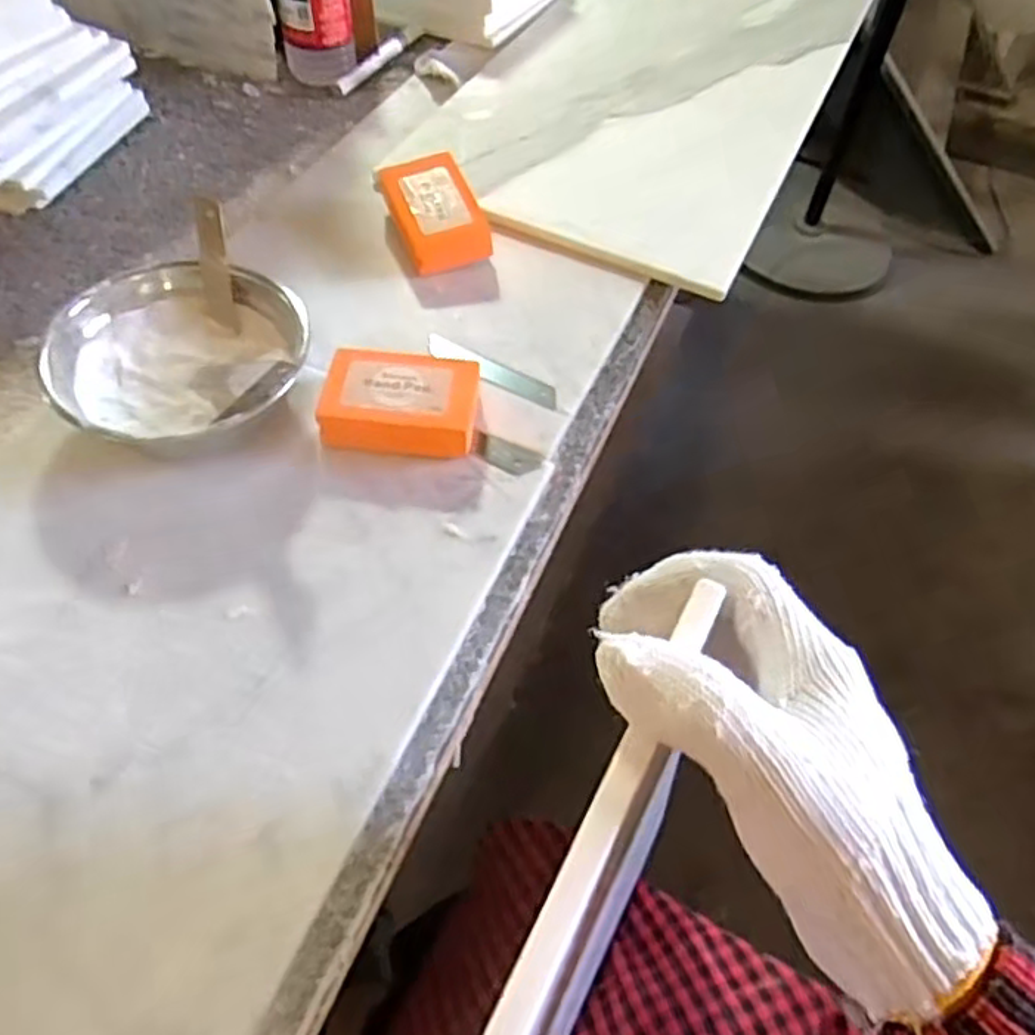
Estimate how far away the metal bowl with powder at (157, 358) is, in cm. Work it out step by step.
Edges: (38, 358), (308, 358)
Actual size ≈ 16.5 cm
Apparent size = 308 − 38 = 270 px
Focal length ≈ 860 px
Distance = focal length × actual size ÷ apparent size = 860 × 16.5 ÷ 270 = 52.6 cm
